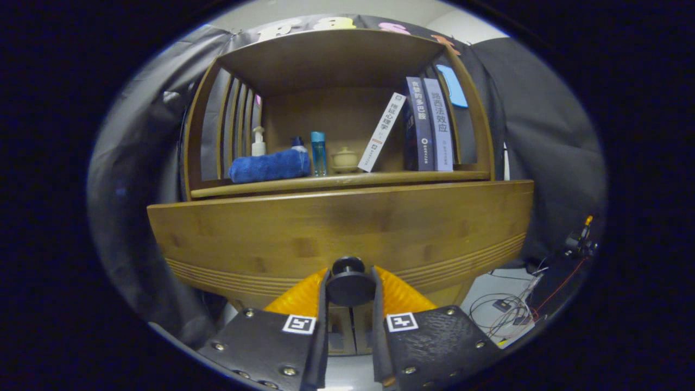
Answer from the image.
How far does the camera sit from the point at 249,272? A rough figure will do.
Somewhere near 145 mm.
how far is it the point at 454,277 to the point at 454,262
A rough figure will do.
25 mm
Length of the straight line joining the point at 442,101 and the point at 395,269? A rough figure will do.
About 378 mm apart.
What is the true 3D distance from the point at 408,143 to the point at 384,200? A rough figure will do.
Around 366 mm.
